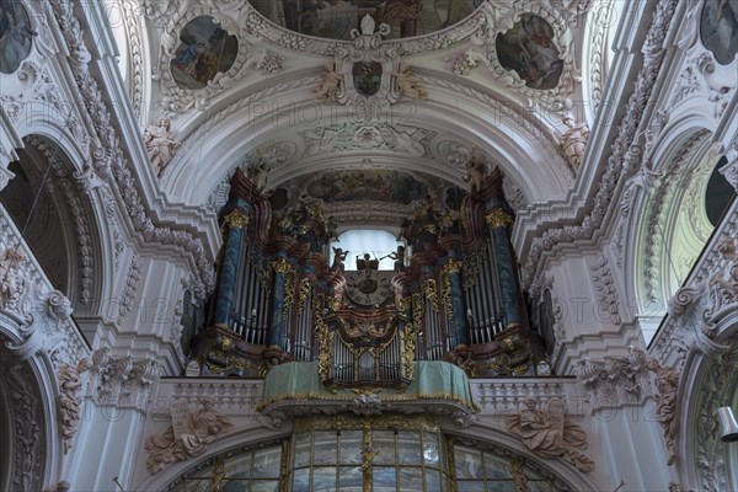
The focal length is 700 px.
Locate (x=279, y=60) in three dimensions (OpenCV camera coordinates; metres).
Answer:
(-1.78, -3.70, 13.90)

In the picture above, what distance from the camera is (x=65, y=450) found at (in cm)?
884

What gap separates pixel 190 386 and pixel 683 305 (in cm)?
688

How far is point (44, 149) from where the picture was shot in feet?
30.1

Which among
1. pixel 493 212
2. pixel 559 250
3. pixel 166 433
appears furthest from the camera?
pixel 493 212

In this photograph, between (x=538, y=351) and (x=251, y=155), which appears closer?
(x=538, y=351)

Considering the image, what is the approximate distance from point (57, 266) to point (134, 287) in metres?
1.19

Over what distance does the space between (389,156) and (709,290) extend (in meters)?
8.83

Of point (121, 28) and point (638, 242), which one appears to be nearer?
point (638, 242)

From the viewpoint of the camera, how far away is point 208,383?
10359 millimetres

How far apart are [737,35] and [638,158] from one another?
2848mm

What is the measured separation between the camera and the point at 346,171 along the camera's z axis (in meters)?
16.9

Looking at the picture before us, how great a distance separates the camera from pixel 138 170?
1116cm

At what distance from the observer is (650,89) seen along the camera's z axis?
9.31 meters

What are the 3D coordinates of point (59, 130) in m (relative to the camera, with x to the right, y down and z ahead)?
(-4.01, -1.49, 9.00)

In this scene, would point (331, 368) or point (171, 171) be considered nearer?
point (331, 368)

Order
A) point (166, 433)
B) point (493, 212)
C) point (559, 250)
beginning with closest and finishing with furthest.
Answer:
point (166, 433)
point (559, 250)
point (493, 212)

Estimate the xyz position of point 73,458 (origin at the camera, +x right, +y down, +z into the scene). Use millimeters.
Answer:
(-3843, 2757, 9031)

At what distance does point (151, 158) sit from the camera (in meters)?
12.4

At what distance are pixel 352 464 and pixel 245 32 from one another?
8.48 meters

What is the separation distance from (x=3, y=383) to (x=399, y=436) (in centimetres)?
512

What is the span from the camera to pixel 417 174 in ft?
54.8

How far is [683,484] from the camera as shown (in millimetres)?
8641
